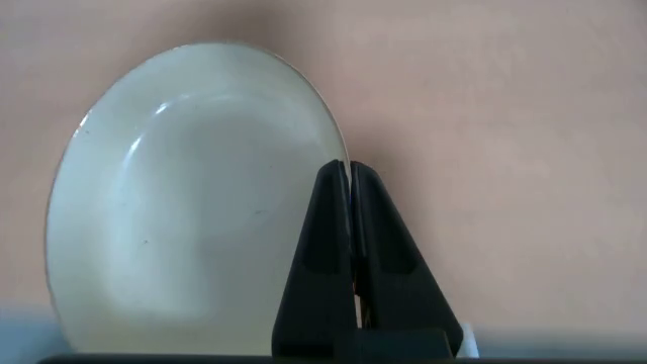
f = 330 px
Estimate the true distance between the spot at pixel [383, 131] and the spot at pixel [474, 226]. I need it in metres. 0.066 metres
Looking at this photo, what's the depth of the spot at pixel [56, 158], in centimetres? 21.2 centimetres
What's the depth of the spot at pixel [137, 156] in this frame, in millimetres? 183 millimetres
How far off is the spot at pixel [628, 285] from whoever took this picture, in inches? 5.6 inches
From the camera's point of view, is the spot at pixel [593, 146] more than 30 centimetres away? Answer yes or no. no
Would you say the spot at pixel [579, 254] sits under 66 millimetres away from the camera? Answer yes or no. no
